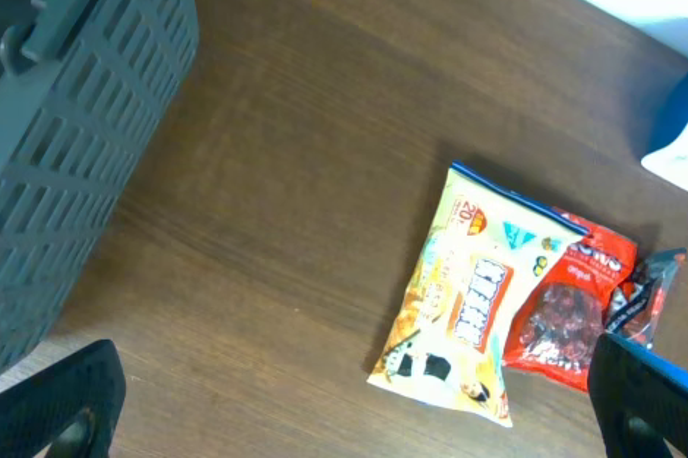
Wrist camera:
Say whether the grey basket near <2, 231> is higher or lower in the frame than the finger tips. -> higher
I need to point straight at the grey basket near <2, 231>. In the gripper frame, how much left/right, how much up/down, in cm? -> left 18.0 centimeters, then down 4.8 centimeters
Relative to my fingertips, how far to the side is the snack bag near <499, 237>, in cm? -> right 12.6 centimeters
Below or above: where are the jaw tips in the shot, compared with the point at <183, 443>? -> above
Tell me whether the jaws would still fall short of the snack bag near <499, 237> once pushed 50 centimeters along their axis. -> no
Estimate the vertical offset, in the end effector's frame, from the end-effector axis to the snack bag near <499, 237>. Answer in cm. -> down 15.3 centimeters
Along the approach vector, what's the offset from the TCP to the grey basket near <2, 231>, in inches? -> 5.3 inches
